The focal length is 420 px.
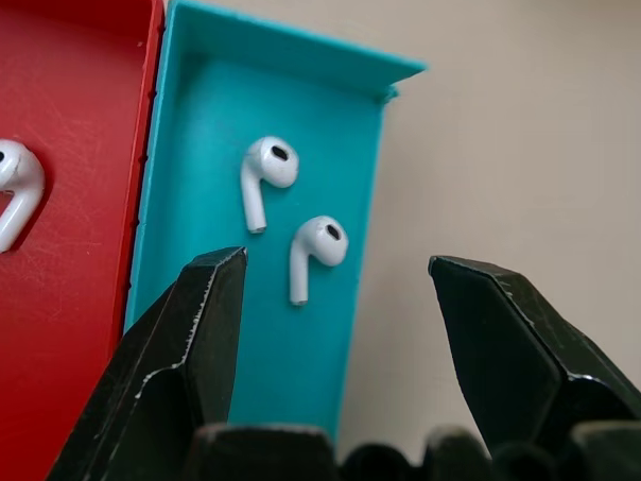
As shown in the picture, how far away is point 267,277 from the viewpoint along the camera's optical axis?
0.143m

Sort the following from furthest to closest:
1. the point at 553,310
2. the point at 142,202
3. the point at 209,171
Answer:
the point at 209,171 → the point at 142,202 → the point at 553,310

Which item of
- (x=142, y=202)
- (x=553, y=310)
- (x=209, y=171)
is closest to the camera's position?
(x=553, y=310)

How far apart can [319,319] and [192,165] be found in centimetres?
6.8

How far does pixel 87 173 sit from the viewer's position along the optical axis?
0.127m

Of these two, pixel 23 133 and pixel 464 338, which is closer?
pixel 464 338

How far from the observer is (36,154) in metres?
0.122

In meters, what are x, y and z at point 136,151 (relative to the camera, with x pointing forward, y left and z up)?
(0.110, 0.049, 0.024)

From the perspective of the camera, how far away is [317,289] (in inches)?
5.81

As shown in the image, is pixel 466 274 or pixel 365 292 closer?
pixel 466 274

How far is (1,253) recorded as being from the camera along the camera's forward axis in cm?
12.0

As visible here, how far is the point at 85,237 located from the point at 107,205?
0.039 feet

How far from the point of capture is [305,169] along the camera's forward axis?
0.472 ft

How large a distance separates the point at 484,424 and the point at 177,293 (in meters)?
0.061

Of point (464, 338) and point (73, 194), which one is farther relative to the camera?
point (73, 194)

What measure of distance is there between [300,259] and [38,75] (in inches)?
3.84

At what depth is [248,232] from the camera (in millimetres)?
142

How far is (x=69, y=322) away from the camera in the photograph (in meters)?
0.127

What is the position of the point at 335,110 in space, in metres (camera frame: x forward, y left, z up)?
(0.146, -0.005, 0.045)

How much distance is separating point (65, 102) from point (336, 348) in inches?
4.63

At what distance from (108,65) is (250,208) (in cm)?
6.2

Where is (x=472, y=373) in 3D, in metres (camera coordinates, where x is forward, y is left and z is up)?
(0.085, -0.031, -0.027)

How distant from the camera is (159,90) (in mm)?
107
